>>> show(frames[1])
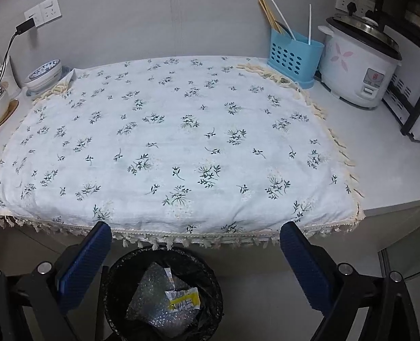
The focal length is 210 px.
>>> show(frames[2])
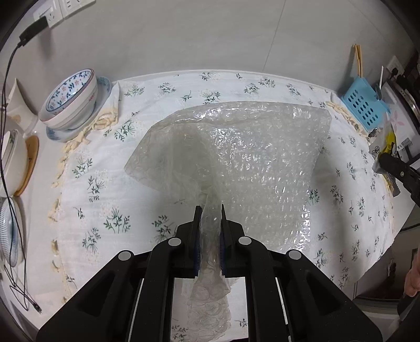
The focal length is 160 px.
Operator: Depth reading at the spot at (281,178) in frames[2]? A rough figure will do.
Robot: 6 inches
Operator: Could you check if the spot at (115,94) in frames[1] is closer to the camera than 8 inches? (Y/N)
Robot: N
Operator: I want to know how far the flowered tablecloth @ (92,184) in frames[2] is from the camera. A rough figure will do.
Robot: 9 inches
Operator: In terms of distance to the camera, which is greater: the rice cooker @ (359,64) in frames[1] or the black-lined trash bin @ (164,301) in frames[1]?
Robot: The black-lined trash bin
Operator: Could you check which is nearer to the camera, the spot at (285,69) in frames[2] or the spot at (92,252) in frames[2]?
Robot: The spot at (92,252) in frames[2]
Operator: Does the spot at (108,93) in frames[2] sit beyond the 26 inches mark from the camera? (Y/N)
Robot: N
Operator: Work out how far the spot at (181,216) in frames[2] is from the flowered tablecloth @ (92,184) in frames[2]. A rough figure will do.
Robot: 6 inches
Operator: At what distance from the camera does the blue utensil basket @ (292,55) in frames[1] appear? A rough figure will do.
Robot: 18 inches
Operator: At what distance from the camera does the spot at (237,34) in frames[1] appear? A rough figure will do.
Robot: 22 inches
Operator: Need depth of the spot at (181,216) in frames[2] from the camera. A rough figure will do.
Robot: 9 inches
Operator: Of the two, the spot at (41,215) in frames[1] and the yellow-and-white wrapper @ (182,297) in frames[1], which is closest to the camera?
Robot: The spot at (41,215) in frames[1]
